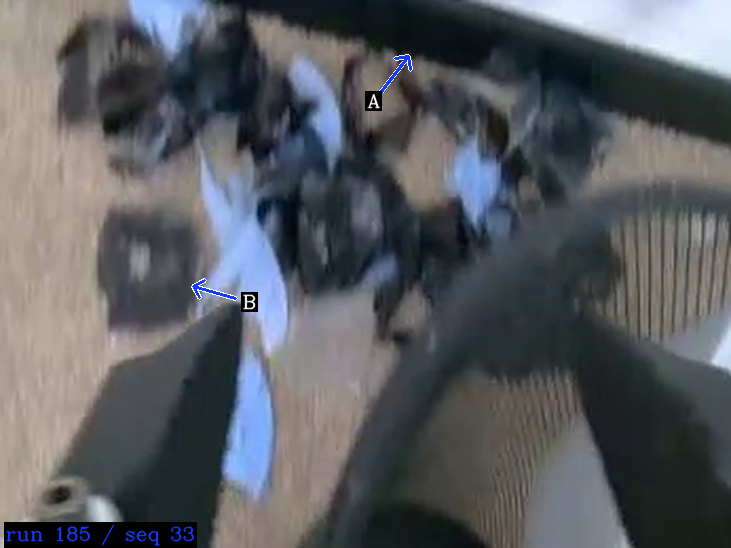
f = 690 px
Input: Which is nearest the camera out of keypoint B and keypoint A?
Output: keypoint B
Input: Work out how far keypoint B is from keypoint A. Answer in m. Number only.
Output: 0.203
